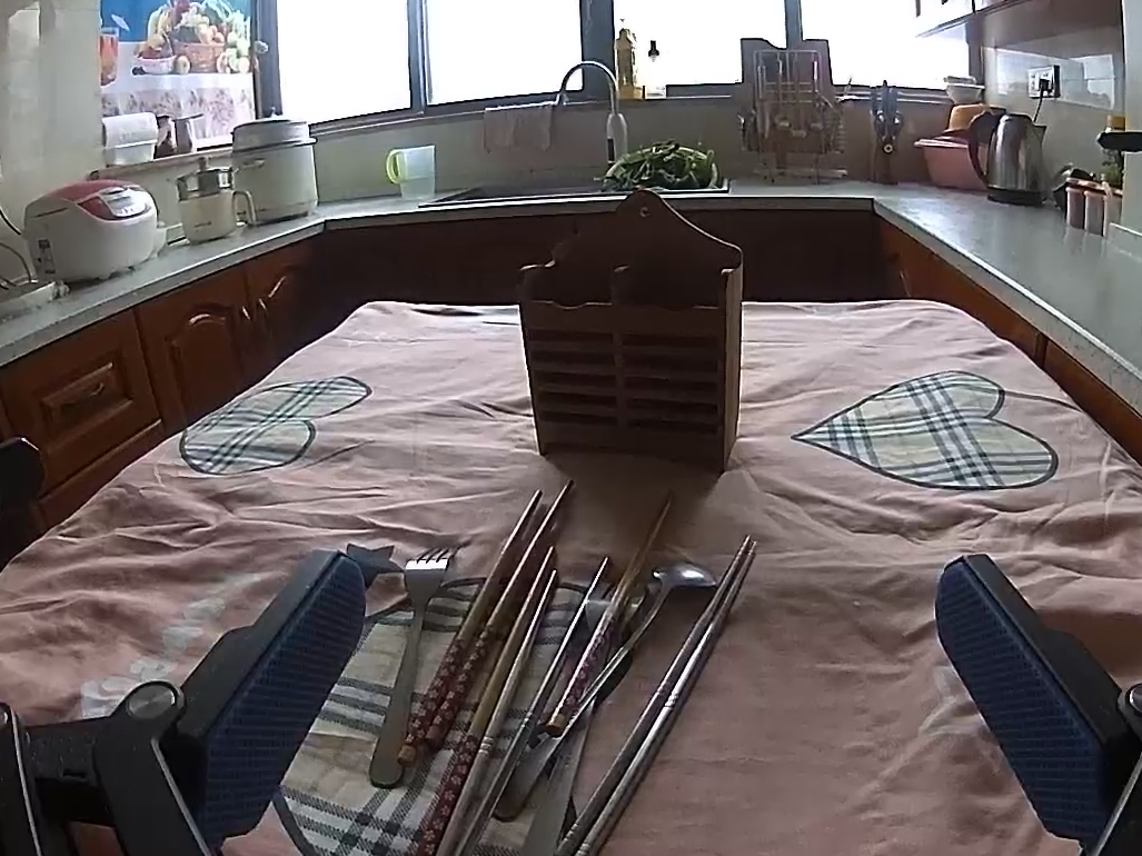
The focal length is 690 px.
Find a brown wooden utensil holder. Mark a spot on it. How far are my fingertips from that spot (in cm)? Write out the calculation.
Where the fingertips would meet: at (652, 546), depth: about 12.9 cm
Brown wooden utensil holder: at (633, 361), depth: about 46.4 cm
Ahead = object depth - fingertip depth = 46.4 - 12.9 = 33.5 cm
Right of the fingertips: about -1.0 cm
Down from the fingertips: about -3.3 cm
Total distance = sqrt(ahead^2 + right^2 + down^2) = sqrt(33.5^2 + (-1.0)^2 + (-3.3)^2) = 33.7 cm
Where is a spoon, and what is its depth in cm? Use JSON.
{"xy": [677, 578], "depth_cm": 34.7}
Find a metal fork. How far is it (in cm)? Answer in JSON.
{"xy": [409, 650], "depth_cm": 30.1}
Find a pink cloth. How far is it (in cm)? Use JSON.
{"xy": [855, 595], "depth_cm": 32.0}
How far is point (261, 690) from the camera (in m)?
0.070
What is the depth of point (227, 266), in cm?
131.6
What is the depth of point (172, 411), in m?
1.146
